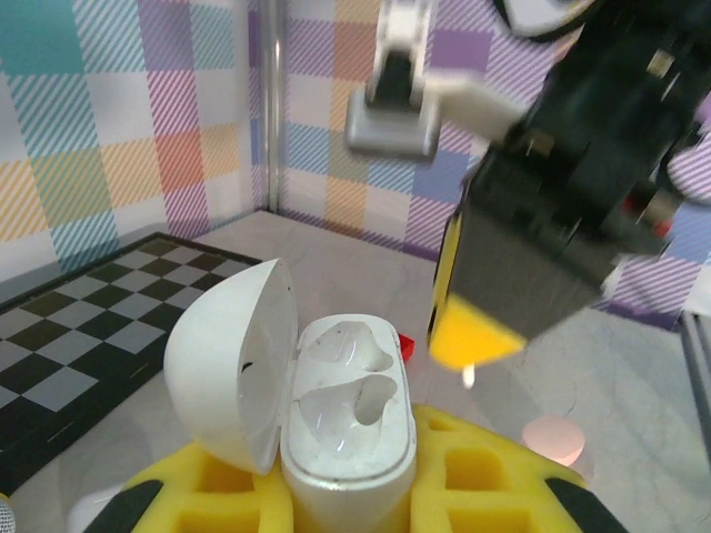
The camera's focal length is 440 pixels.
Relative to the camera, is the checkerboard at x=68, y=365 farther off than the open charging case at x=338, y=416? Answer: yes
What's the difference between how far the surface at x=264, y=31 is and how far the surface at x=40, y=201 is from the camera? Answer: Around 0.236 metres, I think.
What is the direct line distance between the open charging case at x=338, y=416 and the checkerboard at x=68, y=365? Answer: Roughly 0.408 metres.
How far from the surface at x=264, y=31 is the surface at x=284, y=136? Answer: About 0.184 metres, straight-line.
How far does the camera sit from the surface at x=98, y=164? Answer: Maybe 0.575 metres.
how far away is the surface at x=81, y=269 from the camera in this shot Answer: Roughly 0.527 metres.
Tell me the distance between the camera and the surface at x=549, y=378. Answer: Around 0.479 metres.
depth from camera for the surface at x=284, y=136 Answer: That's 0.854 metres.
